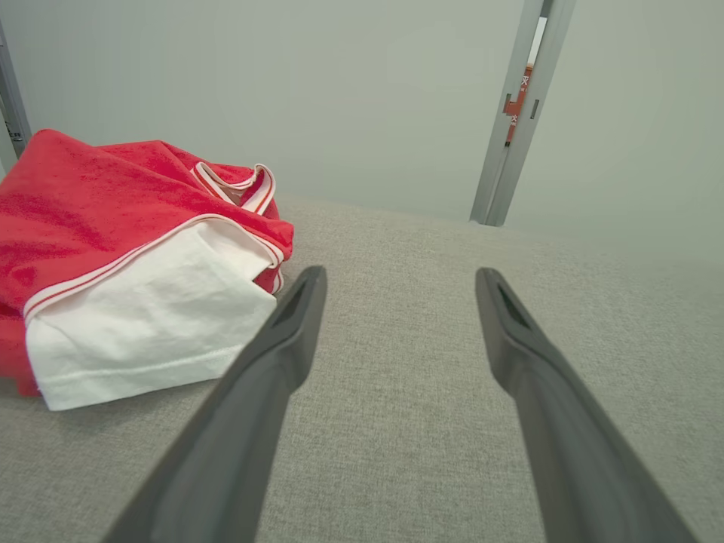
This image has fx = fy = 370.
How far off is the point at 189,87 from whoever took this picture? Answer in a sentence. The estimated depth of the point at 189,87 from the camera is 71.8 cm.
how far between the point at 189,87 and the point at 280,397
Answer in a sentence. Going straight from the point at 189,87 to the point at 280,397 covers 81.2 cm.
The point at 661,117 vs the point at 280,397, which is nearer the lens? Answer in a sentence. Checking the point at 661,117 against the point at 280,397, the one with less depth is the point at 280,397.
